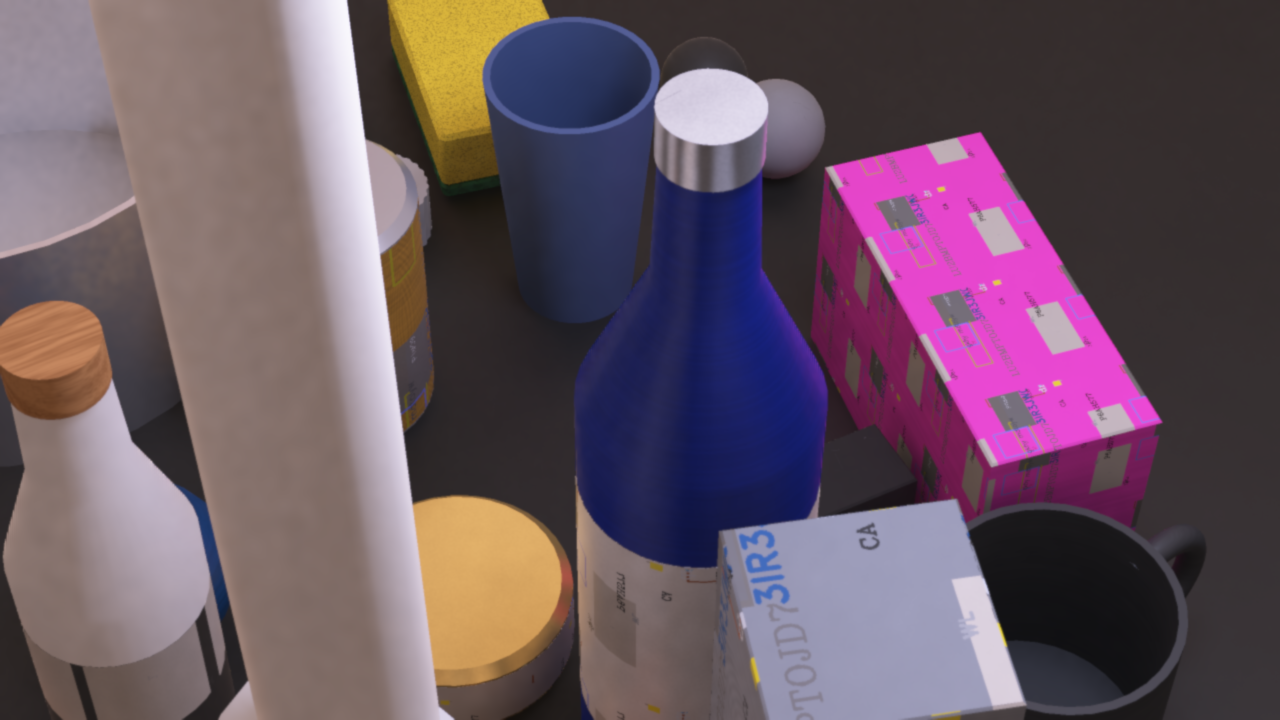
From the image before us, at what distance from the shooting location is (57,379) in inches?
26.00

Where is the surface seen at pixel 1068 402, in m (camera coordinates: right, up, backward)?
(0.149, -0.015, -0.834)

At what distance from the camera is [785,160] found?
102.4 cm

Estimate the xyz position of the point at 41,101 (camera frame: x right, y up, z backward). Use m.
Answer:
(-0.262, 0.113, -1.050)

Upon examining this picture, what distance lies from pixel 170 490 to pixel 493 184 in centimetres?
34.2

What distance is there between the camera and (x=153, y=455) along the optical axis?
3.089ft

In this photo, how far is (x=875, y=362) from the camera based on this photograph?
2.988ft

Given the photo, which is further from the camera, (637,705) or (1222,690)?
(1222,690)

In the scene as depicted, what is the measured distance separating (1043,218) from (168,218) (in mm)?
616

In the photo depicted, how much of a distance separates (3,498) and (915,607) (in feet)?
1.399

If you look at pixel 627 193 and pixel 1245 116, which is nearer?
pixel 627 193

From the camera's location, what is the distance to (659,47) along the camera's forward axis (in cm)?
110.7

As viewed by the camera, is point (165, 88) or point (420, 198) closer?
point (165, 88)

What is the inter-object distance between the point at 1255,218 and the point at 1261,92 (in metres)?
0.083

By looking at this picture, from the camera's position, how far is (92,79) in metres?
1.038

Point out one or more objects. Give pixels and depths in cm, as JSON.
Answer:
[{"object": "can", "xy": [492, 604], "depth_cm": 85.1}, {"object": "mug", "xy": [1088, 607], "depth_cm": 85.3}]

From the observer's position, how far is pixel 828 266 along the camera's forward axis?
939 mm

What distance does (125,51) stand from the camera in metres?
0.447
